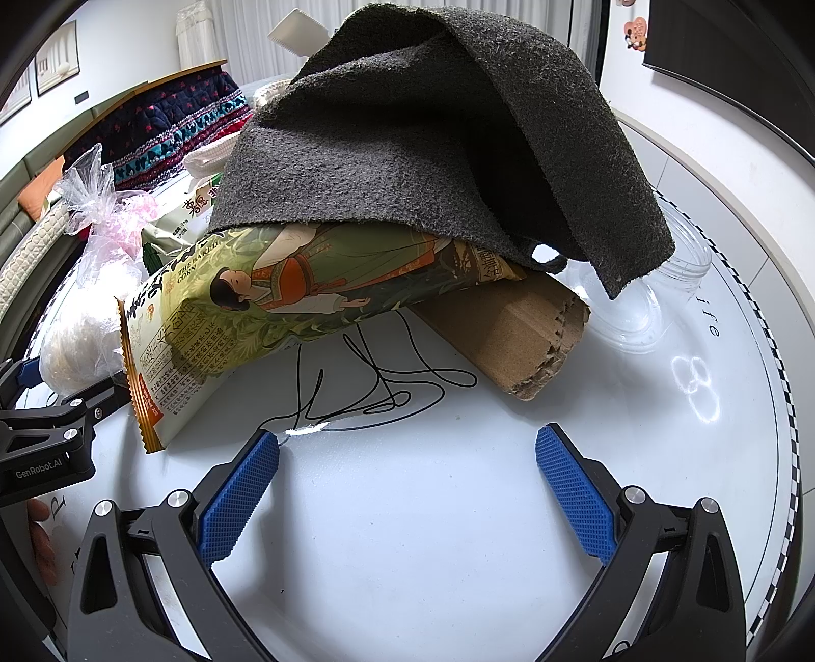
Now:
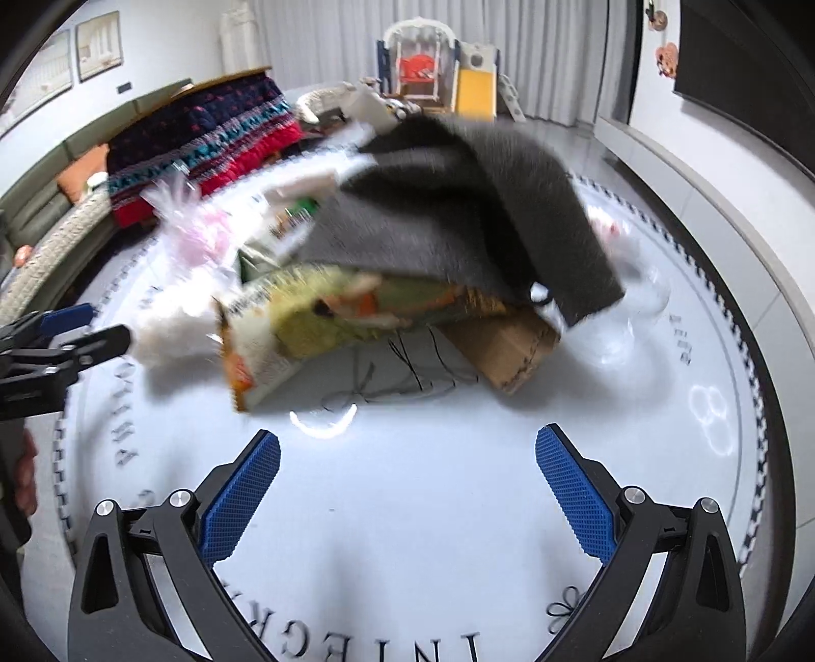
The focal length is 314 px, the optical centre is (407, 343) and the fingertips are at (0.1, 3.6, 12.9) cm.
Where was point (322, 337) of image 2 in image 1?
[236, 337]
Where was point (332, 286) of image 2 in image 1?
[240, 258]
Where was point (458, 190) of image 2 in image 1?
[430, 103]
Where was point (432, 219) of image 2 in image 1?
[392, 144]
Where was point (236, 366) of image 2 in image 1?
[140, 391]
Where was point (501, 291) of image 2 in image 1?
[504, 244]
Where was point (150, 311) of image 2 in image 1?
[56, 325]
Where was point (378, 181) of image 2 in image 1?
[309, 100]
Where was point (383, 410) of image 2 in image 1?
[343, 435]
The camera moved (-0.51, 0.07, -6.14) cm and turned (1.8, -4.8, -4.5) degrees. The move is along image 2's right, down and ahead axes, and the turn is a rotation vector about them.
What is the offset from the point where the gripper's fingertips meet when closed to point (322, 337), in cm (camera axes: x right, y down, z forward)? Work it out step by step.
Same point in image 1: (236, 337)
Lens distortion: too large to triangulate
Depth ≈ 16.3 cm
Right of the camera = (x − centre x) × depth / focal length = (322 − 407) × 16.3 / 314 = -4.4 cm
Down from the camera = (y − centre y) × depth / focal length = (337 − 343) × 16.3 / 314 = -0.3 cm
Offset = (right, down, depth) − fingertips = (-4.4, -0.3, 16.3) − (0.1, 3.6, 12.9) = (-4.5, -3.9, 3.4) cm
Is that point where the fingertips would close? no
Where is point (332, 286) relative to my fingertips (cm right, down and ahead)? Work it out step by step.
Same point in image 1: (240, 258)
Lens distortion: too large to triangulate
Depth ≈ 15.0 cm
Right of the camera = (x − centre x) × depth / focal length = (332 − 407) × 15.0 / 314 = -3.6 cm
Down from the camera = (y − centre y) × depth / focal length = (286 − 343) × 15.0 / 314 = -2.7 cm
Offset = (right, down, depth) − fingertips = (-3.6, -2.7, 15.0) − (0.1, 3.6, 12.9) = (-3.7, -6.3, 2.1) cm
Is that point where the fingertips would close? no
